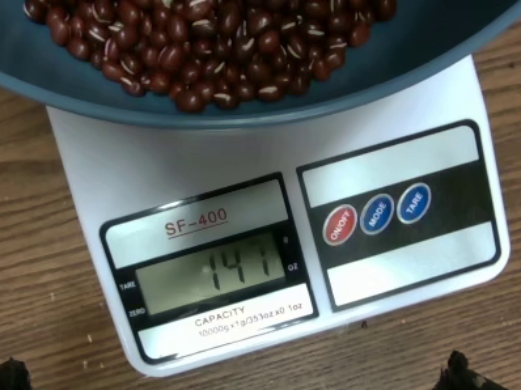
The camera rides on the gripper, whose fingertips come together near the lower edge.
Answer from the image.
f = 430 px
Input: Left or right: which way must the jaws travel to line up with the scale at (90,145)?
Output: left
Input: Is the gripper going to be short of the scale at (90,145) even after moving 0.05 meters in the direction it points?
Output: Yep
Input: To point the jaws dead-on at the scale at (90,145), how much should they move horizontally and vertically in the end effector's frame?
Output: 0.053 meters to the left; 0.035 meters up
